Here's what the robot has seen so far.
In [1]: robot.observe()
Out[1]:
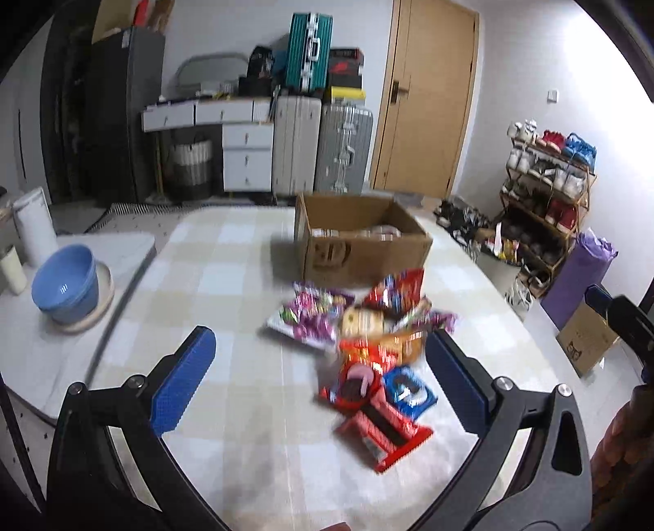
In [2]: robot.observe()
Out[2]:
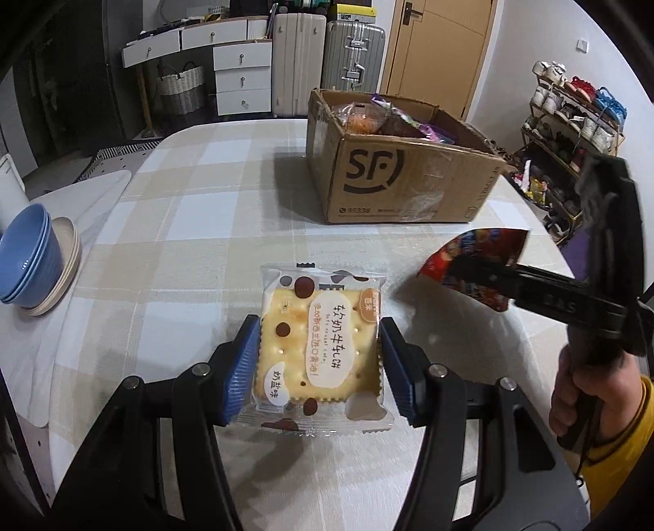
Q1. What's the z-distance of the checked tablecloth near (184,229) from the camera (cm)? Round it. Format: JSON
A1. {"estimate_cm": 25}

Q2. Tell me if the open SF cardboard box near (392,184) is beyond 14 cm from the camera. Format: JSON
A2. {"estimate": true}

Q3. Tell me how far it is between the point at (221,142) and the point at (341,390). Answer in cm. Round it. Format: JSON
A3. {"estimate_cm": 42}

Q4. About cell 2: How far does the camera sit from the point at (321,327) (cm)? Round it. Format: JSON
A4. {"estimate_cm": 12}

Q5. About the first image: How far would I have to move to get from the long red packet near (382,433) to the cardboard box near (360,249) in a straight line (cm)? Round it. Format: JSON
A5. {"estimate_cm": 29}

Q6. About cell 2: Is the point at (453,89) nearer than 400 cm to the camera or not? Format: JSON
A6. {"estimate": true}

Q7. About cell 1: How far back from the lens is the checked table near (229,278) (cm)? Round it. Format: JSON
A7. {"estimate_cm": 45}

